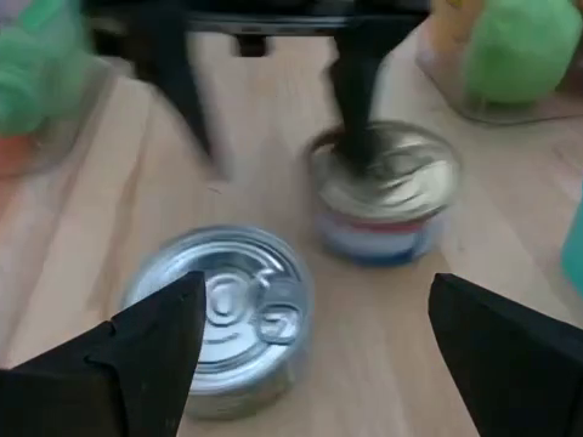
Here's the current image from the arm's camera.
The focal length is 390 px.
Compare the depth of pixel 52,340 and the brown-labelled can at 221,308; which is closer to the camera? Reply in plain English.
In this photo, of pixel 52,340 and the brown-labelled can at 221,308, the one closer to the camera is the brown-labelled can at 221,308.
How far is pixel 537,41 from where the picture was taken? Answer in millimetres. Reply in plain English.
The range from the camera to pixel 537,41 is 269mm.
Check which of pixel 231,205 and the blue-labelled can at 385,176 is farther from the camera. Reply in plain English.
In this photo, of pixel 231,205 and the blue-labelled can at 385,176, the more distant one is pixel 231,205.
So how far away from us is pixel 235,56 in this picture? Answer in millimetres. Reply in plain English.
From where the picture was taken, pixel 235,56 is about 429mm away.
